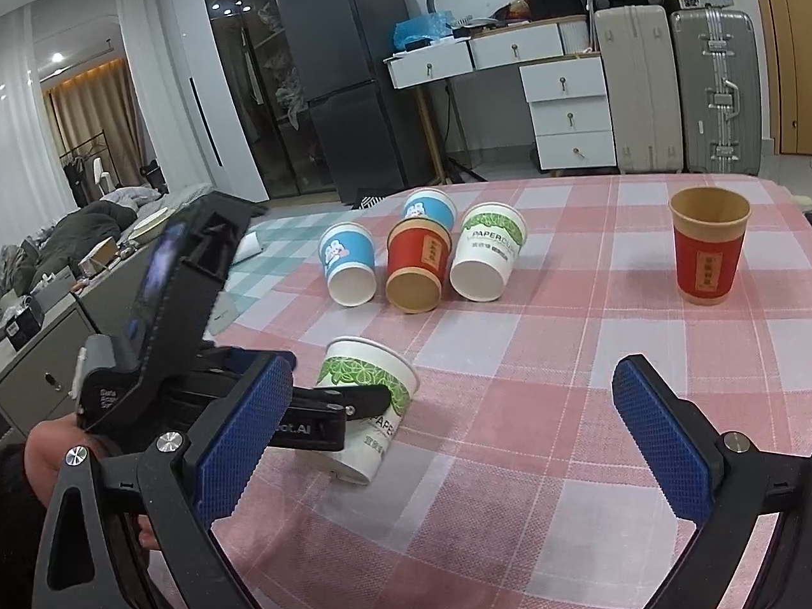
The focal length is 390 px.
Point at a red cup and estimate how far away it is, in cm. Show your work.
Location: (418, 243)
Endpoints: (417, 312), (420, 218)
Apparent size = √((420 - 417)² + (312 - 218)²) = 94 px
True size ≈ 10.3 cm
Depth = focal length · true size / apparent size = 390 · 10.3 / 94 = 42.7 cm
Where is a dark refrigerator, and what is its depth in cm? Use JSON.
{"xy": [340, 1], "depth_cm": 162.5}
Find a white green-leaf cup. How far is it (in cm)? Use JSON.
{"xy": [355, 360], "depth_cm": 24.7}
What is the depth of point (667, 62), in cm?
124.2
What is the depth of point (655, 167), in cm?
149.7
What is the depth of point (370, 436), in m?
0.22
